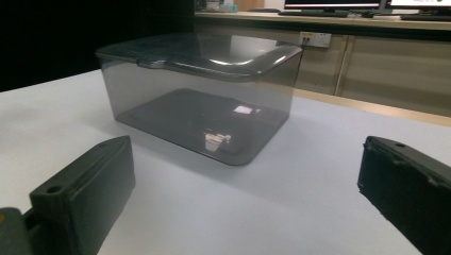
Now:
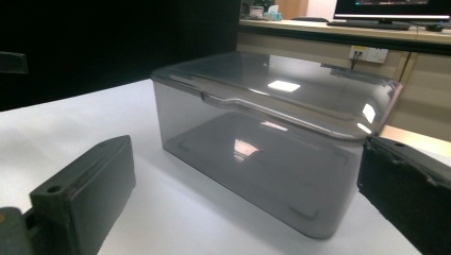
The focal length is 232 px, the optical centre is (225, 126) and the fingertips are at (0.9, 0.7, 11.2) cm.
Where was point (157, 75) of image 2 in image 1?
[101, 51]
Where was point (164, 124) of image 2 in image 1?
[113, 97]
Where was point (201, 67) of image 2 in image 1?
[141, 43]
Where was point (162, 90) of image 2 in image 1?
[106, 64]
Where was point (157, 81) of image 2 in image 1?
[101, 56]
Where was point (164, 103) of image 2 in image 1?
[110, 76]
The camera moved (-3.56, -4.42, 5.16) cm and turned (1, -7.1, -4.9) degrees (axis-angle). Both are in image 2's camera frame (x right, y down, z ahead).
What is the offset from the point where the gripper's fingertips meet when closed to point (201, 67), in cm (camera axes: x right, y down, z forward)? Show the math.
Same point in image 1: (141, 43)
Lens distortion: small
Corrected for the turn = (141, 43) rotated by (-1, 7.1, 4.9) degrees = (179, 45)
Parallax in x = 179 − 201 = -22 px
Pixels from centre = 179 − 225 = -46 px
Depth = (focal length × move right − pixels from centre × move ahead) / parallax = (232 × (-3.56) − (-46) × 5.16) / (-22) = (-825.92 − (-237.36)) / (-22) = -588.56 / (-22) = 26.8 cm
Right of the camera = (x − centre x) × depth / focal length = (201 − 225) × 26.8 / 232 = -2.8 cm
Down from the camera = (y − centre y) × depth / focal length = (67 − 126) × 26.8 / 232 = -6.8 cm
From the fingertips = (right, down, depth) − fingertips = (-2.8, -6.8, 26.8) − (0.9, 0.7, 11.2) = (-3.7, -7.5, 15.6) cm
Between the fingers? no
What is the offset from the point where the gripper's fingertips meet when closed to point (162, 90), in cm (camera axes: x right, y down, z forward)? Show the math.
Same point in image 1: (106, 64)
Lens distortion: small
Corrected for the turn = (106, 64) rotated by (-1, 7.1, 4.9) degrees = (146, 63)
Parallax in y = 63 − 90 = -27 px
Pixels from centre = 63 − 126 = -63 px
Depth = (focal length × move down − pixels from centre × move ahead) / parallax = (232 × (-4.42) − (-63) × 5.16) / (-27) = (-1025.44 − (-325.08)) / (-27) = -700.36 / (-27) = 25.9 cm
Right of the camera = (x − centre x) × depth / focal length = (162 − 225) × 25.9 / 232 = -7.0 cm
Down from the camera = (y − centre y) × depth / focal length = (90 − 126) × 25.9 / 232 = -4.0 cm
From the fingertips = (right, down, depth) − fingertips = (-7.0, -4.0, 25.9) − (0.9, 0.7, 11.2) = (-7.9, -4.7, 14.7) cm
Between the fingers? no
